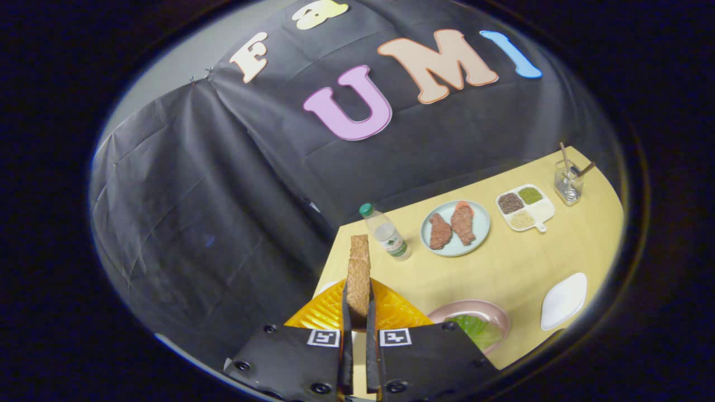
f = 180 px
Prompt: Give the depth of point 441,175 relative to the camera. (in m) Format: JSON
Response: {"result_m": 0.729}

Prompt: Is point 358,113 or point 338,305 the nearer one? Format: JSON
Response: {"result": "point 338,305"}

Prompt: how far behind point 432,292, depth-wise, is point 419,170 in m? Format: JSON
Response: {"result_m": 0.351}

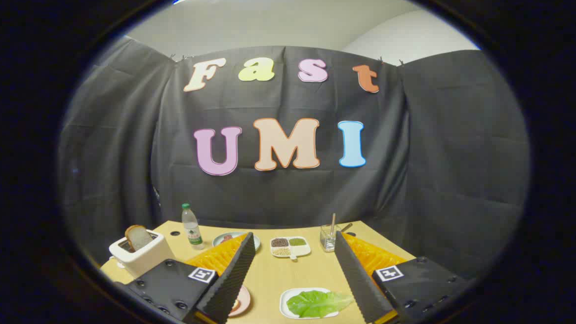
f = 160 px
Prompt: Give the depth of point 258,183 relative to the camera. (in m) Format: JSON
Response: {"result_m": 0.929}

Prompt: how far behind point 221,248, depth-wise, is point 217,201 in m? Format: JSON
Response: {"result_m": 0.811}

